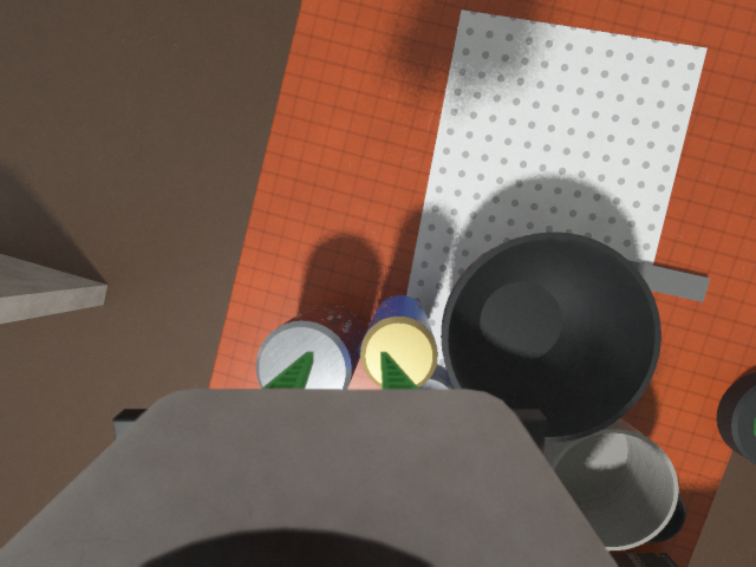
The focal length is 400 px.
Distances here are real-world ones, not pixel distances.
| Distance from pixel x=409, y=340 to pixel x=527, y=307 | 17.4 cm |
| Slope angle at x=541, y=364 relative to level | 38 degrees |
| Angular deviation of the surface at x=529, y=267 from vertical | 47 degrees |
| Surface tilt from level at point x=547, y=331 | 0 degrees |
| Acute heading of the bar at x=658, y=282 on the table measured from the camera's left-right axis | 13 degrees |
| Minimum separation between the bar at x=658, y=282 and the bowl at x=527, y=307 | 3.9 cm |
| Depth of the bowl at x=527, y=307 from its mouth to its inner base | 7.8 cm |
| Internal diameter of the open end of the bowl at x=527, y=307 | 15.8 cm |
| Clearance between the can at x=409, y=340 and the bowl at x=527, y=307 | 0.7 cm |
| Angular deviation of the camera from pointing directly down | 6 degrees |
